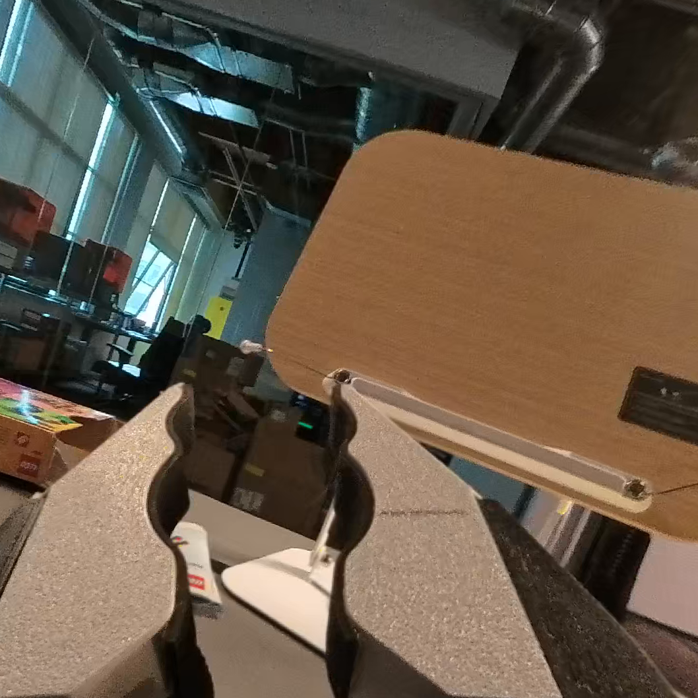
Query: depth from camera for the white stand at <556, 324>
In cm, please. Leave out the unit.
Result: 41.5
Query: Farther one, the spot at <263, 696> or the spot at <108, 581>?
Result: spot at <263, 696>
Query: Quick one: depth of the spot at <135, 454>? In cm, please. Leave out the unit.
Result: 9.7
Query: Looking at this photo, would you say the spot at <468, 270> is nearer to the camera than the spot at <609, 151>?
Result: yes
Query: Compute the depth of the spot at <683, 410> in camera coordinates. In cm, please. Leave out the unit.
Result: 38.7
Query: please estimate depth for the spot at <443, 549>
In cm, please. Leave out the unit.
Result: 8.3
